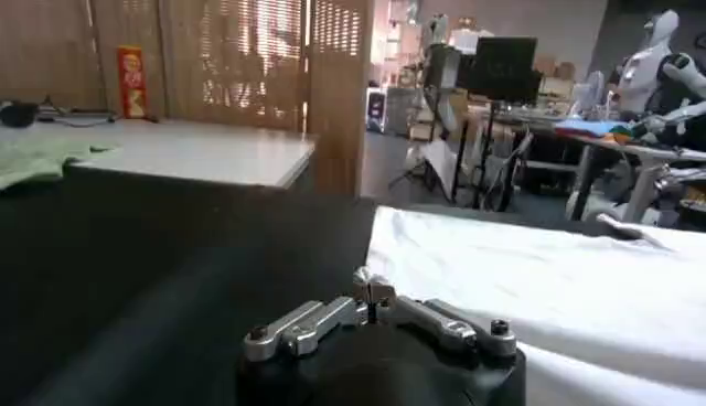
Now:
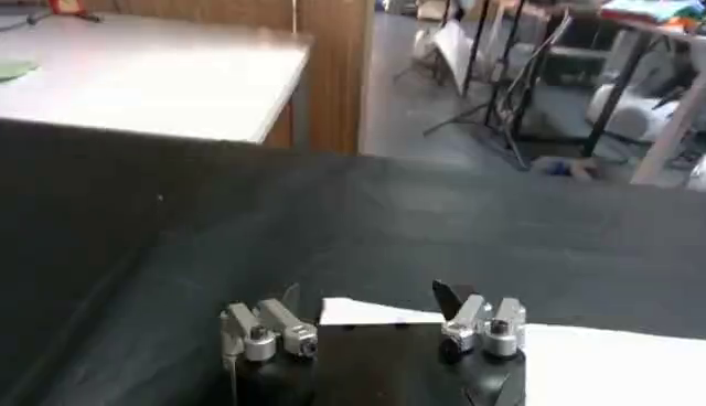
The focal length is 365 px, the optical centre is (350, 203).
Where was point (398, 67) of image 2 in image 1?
[393, 176]
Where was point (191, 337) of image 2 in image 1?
[243, 261]
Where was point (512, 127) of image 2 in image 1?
hidden
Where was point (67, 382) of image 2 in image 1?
[175, 272]
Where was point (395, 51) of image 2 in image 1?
[390, 163]
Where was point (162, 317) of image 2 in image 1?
[225, 253]
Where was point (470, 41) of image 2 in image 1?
[454, 155]
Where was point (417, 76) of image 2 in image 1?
[410, 184]
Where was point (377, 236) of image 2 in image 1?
[359, 230]
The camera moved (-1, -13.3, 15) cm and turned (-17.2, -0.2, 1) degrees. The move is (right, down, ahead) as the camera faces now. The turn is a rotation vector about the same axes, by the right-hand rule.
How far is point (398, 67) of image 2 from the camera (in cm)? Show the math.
Same point in image 1: (393, 176)
Lens distortion: small
Without the rotation = (393, 176) rotated by (17.2, 0.2, -1) degrees = (396, 59)
Shift in y = 59 - 67 = -8 px, too small to triangulate
Estimated depth ≈ 353.7 cm
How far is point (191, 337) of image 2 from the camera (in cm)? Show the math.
Same point in image 1: (243, 261)
Lens distortion: small
Without the rotation = (243, 261) rotated by (17.2, 0.2, -1) degrees = (245, 152)
Shift in y = 152 - 337 = -185 px
Pixels from centre = 152 - 203 = -51 px
Depth = (focal length × move down - pixels from centre × move ahead) / shift = (365 × (-13.3) - (-51) × 15) / (-185) = (-4854.5 - (-765)) / (-185) = -4089.5 / (-185) = 22.1 cm
